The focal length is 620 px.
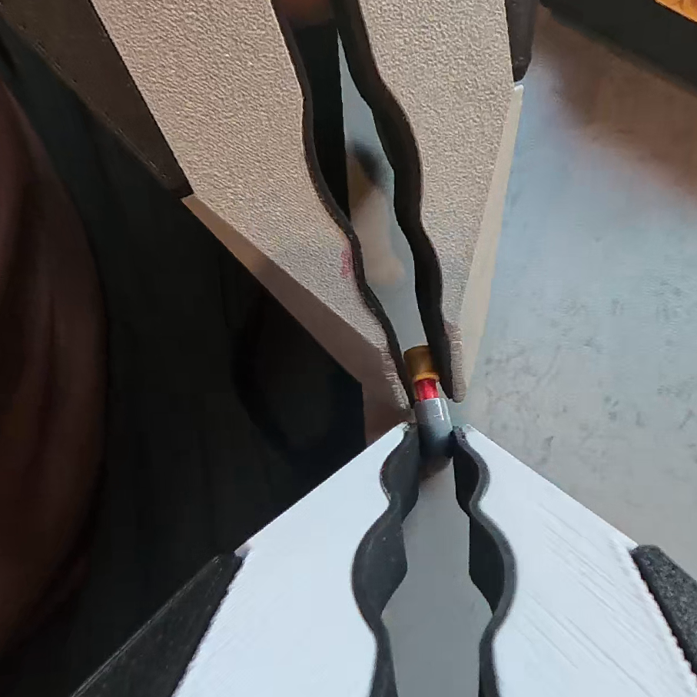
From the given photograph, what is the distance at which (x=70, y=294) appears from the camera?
250mm

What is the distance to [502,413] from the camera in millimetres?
155

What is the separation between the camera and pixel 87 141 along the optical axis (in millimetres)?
298

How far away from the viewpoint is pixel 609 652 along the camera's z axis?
0.221 ft

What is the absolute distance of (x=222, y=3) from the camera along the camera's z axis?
4.45 inches

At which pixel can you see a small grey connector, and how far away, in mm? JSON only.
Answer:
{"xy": [434, 419], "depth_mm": 139}

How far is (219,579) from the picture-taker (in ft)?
0.290

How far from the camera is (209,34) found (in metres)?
0.114

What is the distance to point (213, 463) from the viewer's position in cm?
26.3
